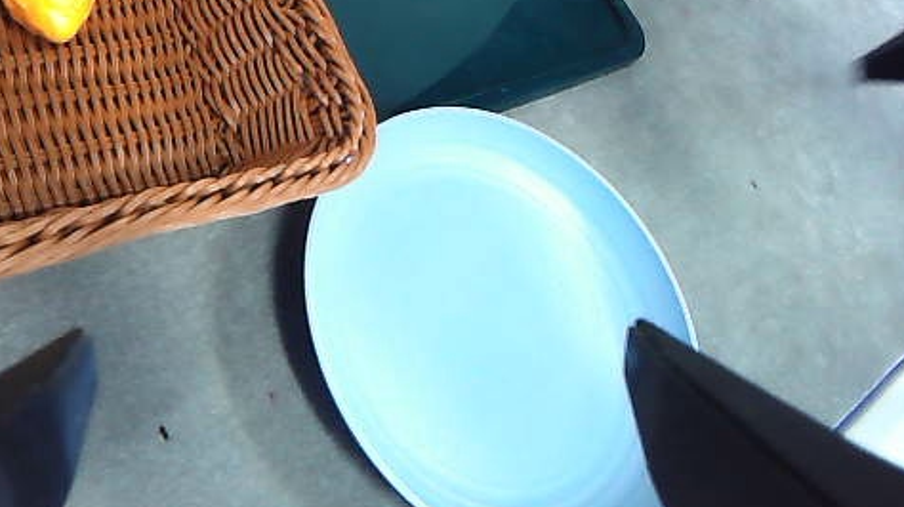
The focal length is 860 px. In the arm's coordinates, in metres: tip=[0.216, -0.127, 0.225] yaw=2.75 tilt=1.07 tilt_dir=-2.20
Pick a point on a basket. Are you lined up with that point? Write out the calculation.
Basket: at (123, 92)
Spot straight below the gripper: below the image
Gap right in the image ≈ -0.032 m
Gap up in the image ≈ 0.183 m
Image right, in the arm's axes = (cos(yaw), sin(yaw)) = (cos(2.75), sin(2.75)) = (-0.924, 0.382)
Image up, in the arm's axes = (-sin(yaw), cos(yaw)) = (-0.382, -0.924)
Move = gap right × image right + gap up × image up = -0.032 × (-0.924, 0.382) + 0.183 × (-0.382, -0.924) = (-0.040, -0.181) m
New position = tip + move = (0.216, -0.127) + (-0.040, -0.181) = (0.176, -0.308) m
Length of the move = √((-0.040)² + (-0.181)²) = 0.185 m
Lined up (within 0.02 m)? 0.185 ≥ 0.02, so no
